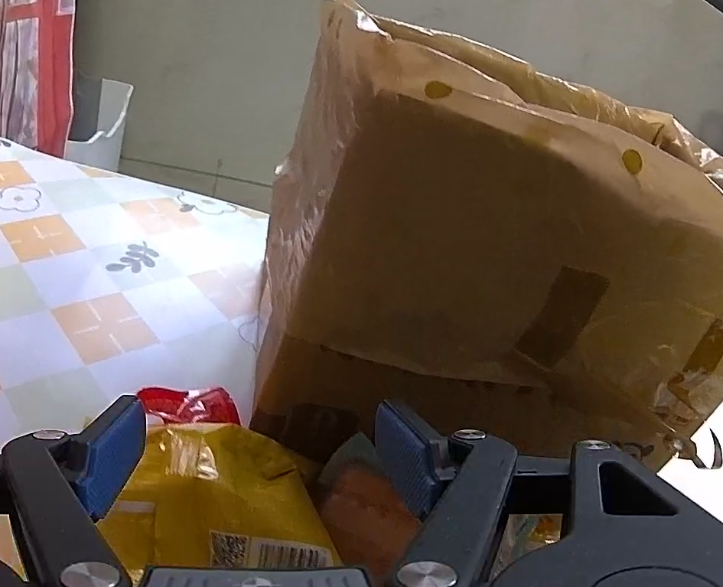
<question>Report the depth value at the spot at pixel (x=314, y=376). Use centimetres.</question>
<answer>About 27.3 centimetres</answer>
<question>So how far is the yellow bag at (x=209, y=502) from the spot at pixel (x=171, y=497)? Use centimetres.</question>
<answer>About 1.4 centimetres</answer>
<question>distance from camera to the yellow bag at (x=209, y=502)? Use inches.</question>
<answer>About 7.8 inches</answer>
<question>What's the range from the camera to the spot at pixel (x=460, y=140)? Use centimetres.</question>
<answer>About 20.4 centimetres</answer>
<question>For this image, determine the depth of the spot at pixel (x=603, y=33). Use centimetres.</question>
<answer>About 140.0 centimetres</answer>
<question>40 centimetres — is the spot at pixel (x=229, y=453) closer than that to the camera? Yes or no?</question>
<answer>Yes</answer>
